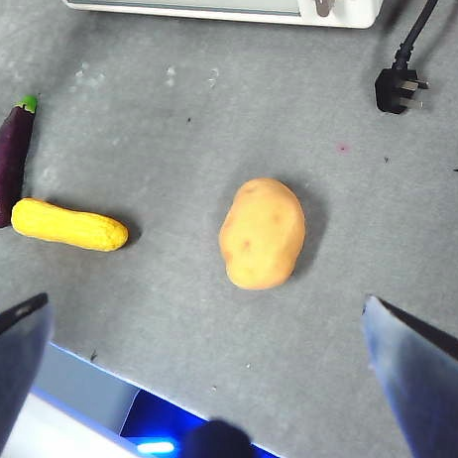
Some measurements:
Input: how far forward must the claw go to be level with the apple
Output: not in view
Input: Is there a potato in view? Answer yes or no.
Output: yes
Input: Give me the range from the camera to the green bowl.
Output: not found
